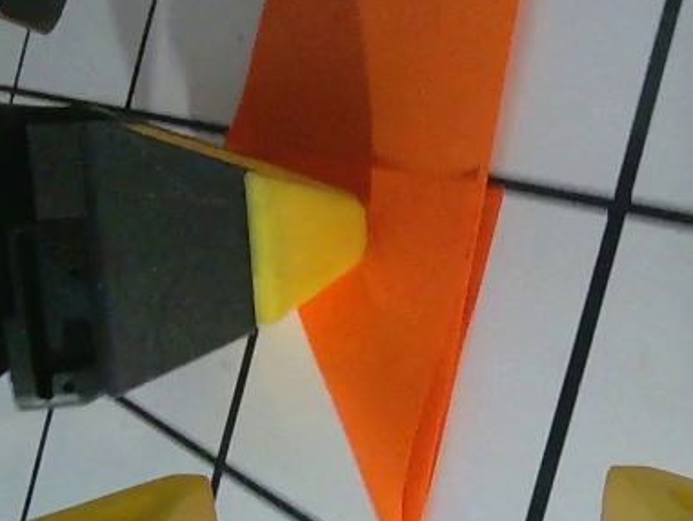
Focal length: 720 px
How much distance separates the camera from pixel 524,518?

around 16 cm

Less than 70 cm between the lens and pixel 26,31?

yes

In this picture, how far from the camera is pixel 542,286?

around 16 cm

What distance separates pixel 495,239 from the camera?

around 17 cm

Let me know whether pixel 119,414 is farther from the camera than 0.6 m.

no

